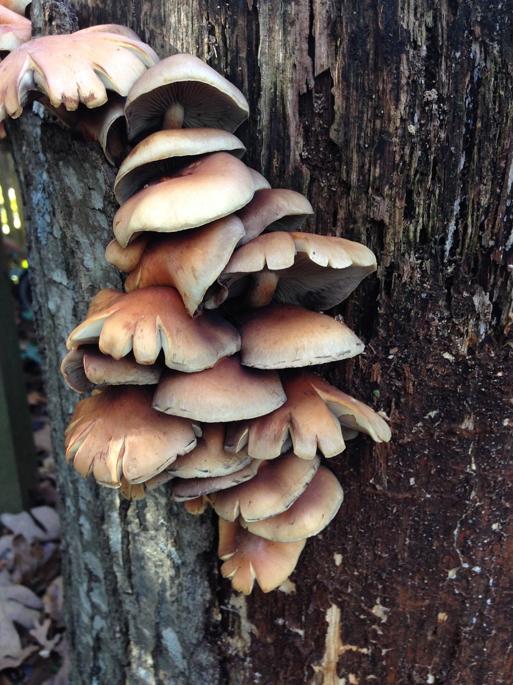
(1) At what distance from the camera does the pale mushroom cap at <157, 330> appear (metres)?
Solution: 0.258
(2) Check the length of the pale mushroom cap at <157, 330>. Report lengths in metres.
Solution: 0.070
